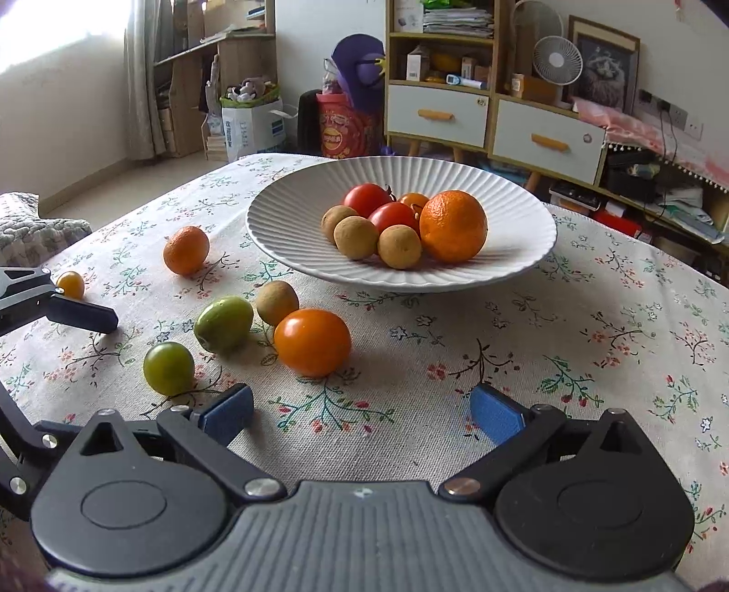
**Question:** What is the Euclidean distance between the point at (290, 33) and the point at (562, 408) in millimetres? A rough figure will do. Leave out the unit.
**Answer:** 1853

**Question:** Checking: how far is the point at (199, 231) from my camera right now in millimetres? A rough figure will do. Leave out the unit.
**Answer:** 223

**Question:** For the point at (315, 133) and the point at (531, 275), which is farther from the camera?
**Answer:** point at (315, 133)

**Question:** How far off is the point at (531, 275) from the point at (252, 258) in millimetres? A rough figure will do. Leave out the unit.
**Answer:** 207

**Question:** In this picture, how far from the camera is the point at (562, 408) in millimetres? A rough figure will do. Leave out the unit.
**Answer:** 143

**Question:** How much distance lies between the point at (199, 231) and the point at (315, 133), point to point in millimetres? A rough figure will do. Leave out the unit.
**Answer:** 1273

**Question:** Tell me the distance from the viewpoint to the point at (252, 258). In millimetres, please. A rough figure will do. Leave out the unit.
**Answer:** 242

